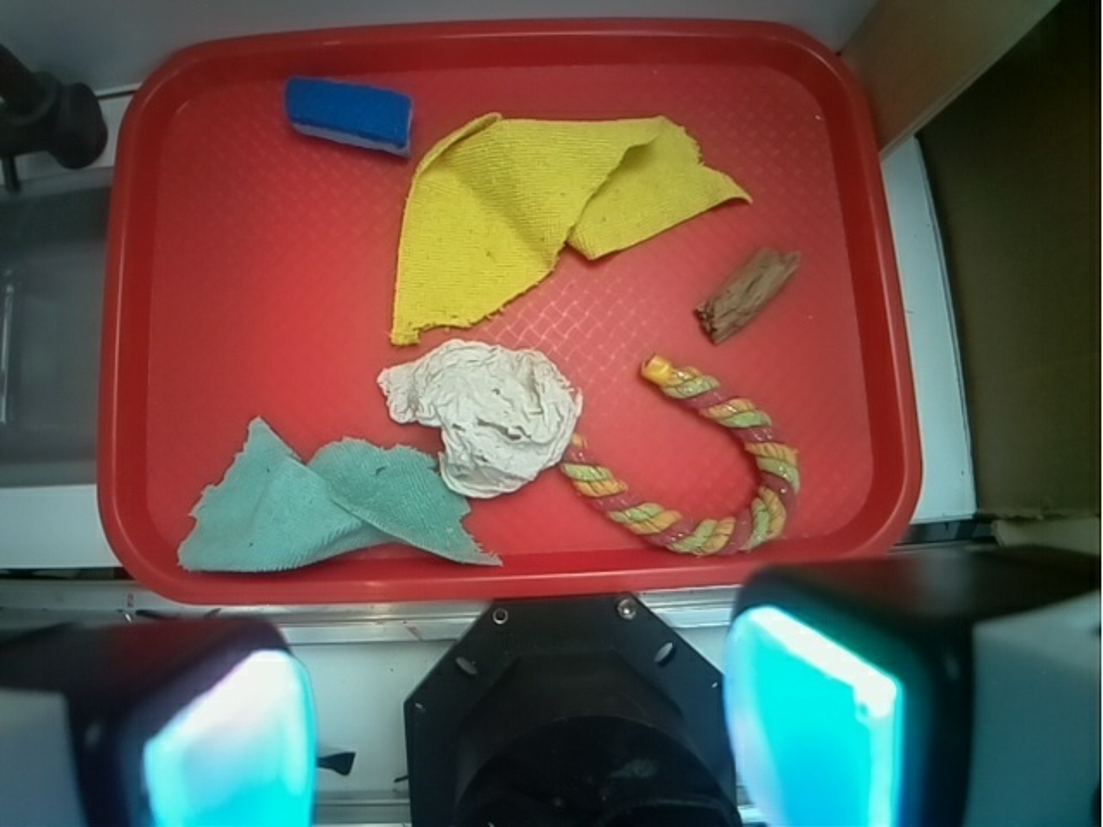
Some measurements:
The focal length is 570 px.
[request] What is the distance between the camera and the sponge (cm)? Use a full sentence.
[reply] The photo places the sponge at a depth of 29.3 cm.
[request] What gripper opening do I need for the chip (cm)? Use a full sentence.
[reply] A gripper closing on the chip needs an opening of about 2.4 cm.
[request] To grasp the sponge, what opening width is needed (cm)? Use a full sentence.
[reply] Side to side, the width of the sponge is about 3.3 cm.
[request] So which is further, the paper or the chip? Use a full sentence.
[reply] Looking at the paper and the chip, the one further back is the chip.
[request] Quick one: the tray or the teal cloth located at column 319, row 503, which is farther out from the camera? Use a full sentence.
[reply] Of the teal cloth located at column 319, row 503 and the tray, the more distant from the viewpoint is the tray.
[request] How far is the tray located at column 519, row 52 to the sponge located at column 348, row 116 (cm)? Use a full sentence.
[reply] The sponge lies at a distance from the tray of about 10.1 cm.
